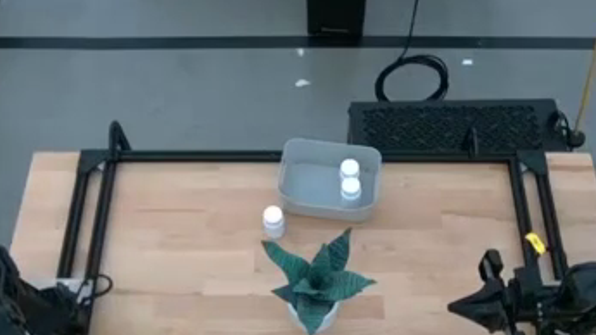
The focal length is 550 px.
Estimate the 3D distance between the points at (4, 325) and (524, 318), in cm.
71.3
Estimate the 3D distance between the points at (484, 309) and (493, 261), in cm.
8.3
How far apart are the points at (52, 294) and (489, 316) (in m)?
0.703
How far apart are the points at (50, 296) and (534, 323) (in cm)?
77.7
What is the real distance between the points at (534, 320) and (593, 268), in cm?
11.9
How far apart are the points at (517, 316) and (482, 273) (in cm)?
10.7
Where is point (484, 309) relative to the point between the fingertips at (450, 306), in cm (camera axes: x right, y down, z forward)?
4.8, 0.3, -1.6
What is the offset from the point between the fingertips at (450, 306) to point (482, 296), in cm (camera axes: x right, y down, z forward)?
5.0, -1.6, -0.3
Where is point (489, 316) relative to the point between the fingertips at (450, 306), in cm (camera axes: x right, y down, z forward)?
6.2, 1.6, 0.2
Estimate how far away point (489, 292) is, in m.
0.842
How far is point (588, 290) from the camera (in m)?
0.765
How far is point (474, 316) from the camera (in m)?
0.851
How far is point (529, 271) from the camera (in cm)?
79.8
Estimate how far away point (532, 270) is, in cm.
79.8
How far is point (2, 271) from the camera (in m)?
0.664
